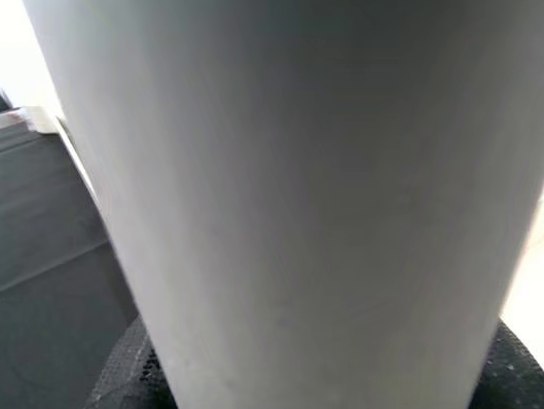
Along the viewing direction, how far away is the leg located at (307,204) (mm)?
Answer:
About 43 millimetres
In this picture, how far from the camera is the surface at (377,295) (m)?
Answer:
About 0.048 metres
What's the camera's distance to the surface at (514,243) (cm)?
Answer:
About 5.1 centimetres
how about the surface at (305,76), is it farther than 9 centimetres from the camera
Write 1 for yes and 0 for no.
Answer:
0
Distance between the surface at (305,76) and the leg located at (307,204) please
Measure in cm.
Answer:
About 1.3 centimetres
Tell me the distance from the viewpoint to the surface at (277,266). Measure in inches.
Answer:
About 1.9 inches
